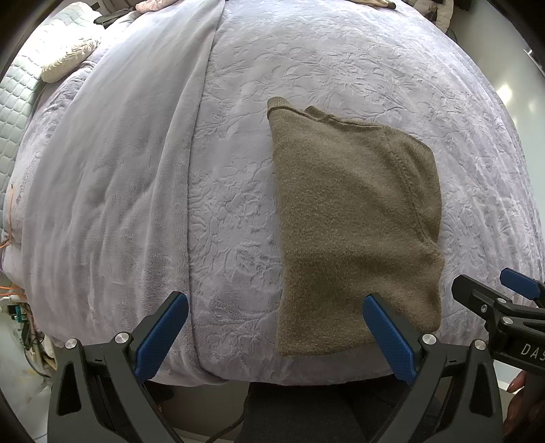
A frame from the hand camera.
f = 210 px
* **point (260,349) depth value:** 22 centimetres
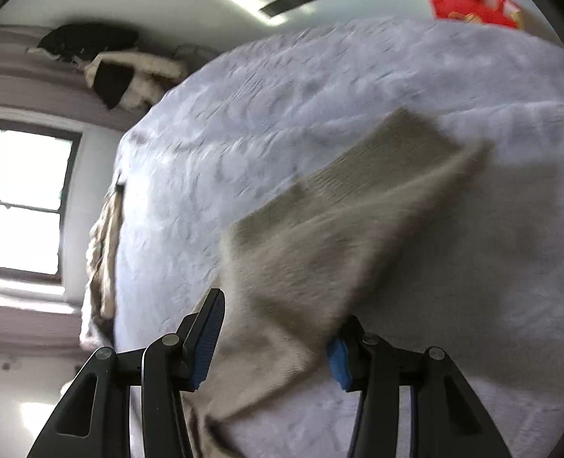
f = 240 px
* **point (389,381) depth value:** 5 centimetres
